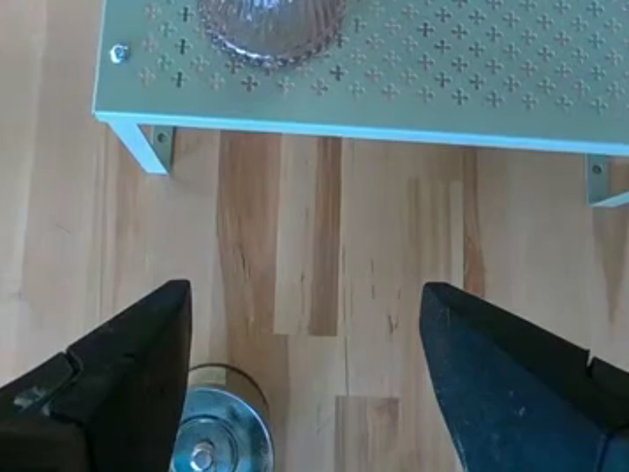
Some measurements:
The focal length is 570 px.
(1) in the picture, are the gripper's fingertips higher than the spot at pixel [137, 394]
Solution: yes
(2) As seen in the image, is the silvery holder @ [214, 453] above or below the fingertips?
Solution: below
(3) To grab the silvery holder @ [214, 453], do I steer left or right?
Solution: left
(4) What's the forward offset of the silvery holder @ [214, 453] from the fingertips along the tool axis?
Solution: 0.149 meters
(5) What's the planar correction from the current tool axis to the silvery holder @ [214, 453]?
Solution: left by 0.035 meters; down by 0.168 meters
